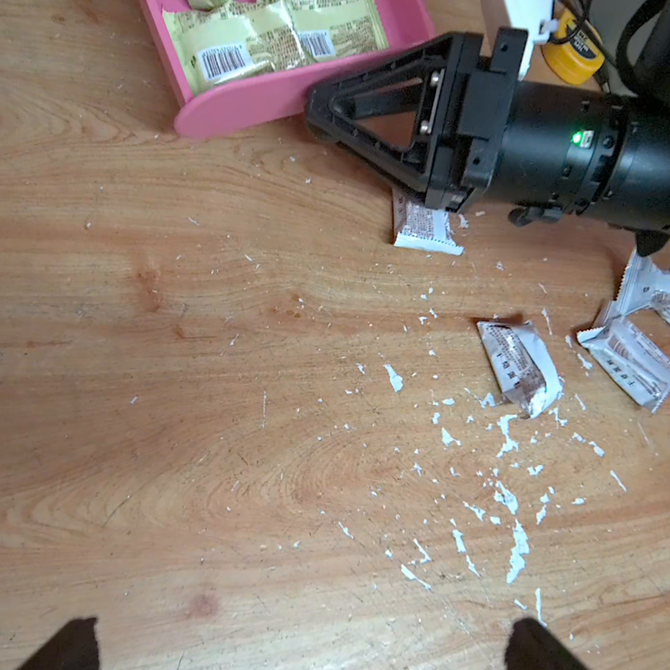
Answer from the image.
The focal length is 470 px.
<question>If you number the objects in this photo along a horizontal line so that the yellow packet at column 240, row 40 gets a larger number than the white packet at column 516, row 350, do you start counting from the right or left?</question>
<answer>right</answer>
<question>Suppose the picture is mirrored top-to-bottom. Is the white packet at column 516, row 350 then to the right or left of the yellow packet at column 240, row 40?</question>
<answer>right</answer>
